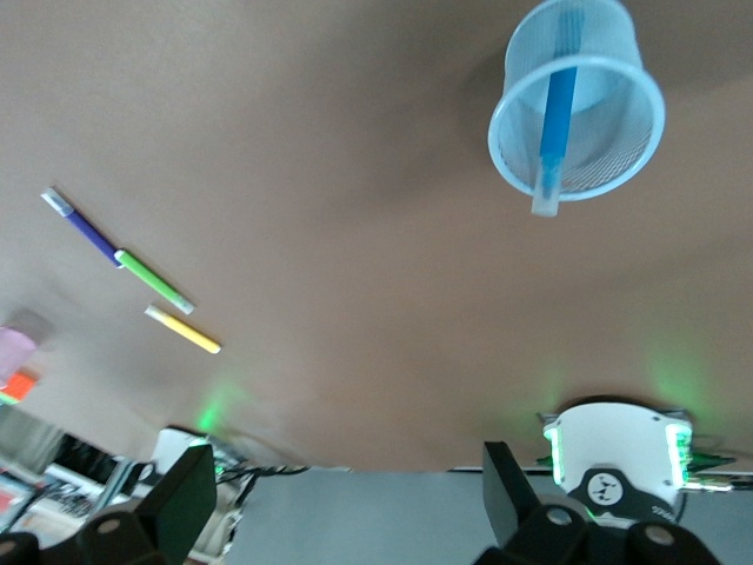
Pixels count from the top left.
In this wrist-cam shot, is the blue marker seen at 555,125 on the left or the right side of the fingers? right
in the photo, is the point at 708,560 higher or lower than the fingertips lower
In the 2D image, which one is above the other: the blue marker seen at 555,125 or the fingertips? the blue marker seen at 555,125
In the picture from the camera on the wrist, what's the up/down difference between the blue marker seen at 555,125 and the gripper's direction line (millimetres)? up: 142
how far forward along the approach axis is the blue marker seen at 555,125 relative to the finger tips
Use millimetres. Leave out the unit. 126
